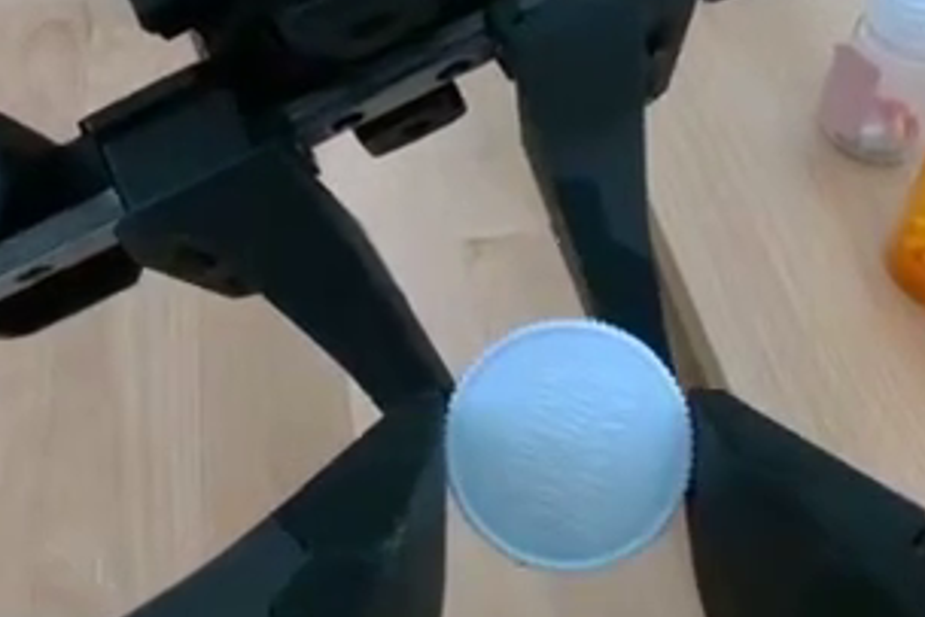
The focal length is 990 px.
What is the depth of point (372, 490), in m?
0.08
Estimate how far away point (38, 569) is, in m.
0.27
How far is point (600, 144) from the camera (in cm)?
15.1
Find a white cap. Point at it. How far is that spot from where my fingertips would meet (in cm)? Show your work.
Where the fingertips would meet: at (559, 426), depth ≈ 10.9 cm
White cap: at (564, 411), depth ≈ 10.4 cm
Ahead = object depth - fingertip depth = 10.4 - 10.9 = -0.5 cm
Right of the fingertips ≈ 0.0 cm
Down from the fingertips ≈ -0.2 cm
Total distance = √(ahead² + right² + down²) = √((-0.5)² + 0.0² + (-0.2)²) = 0.5 cm
